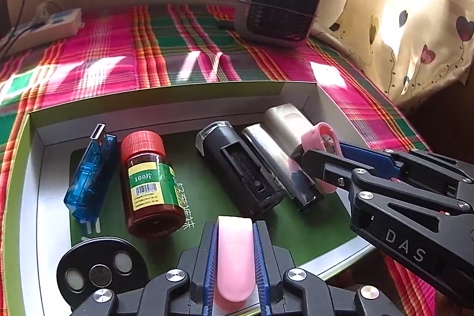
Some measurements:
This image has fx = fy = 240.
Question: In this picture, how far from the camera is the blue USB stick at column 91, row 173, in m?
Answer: 0.119

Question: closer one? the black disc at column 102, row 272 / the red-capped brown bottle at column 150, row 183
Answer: black disc

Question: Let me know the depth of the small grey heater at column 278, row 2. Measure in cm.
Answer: 26.4

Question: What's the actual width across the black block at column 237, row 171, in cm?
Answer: 2.7

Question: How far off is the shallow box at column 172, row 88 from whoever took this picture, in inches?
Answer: 6.2

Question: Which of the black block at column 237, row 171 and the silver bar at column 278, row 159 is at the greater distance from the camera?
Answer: silver bar

